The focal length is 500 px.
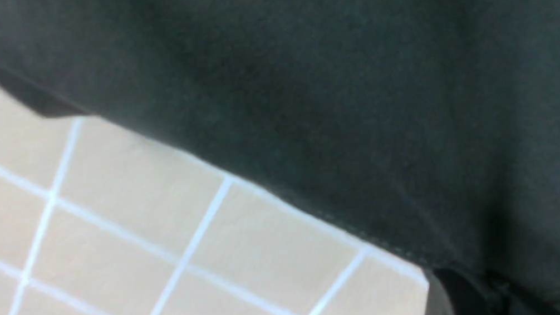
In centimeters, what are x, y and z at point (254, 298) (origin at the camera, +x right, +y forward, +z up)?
(-0.9, 16.7, -4.7)

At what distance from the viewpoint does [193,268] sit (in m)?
0.166

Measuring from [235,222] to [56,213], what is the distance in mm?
60

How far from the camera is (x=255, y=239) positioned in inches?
6.17

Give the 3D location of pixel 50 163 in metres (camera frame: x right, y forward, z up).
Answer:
(-0.071, 0.157, -0.002)

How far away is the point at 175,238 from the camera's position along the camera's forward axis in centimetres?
16.2

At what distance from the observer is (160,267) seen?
0.552 feet

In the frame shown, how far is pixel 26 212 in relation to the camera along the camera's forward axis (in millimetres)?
167

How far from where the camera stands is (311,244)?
0.154m

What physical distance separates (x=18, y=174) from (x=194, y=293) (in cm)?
6.8

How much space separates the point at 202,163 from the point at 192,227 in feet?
0.076

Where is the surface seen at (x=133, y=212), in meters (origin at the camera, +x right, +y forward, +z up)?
(-0.046, 0.160, -0.017)

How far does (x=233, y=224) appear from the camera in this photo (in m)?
0.156

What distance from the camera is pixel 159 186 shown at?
154 millimetres

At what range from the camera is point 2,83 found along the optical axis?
14.8cm

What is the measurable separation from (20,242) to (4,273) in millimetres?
18

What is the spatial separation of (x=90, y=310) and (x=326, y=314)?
3.38 inches

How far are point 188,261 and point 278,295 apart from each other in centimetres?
3.2
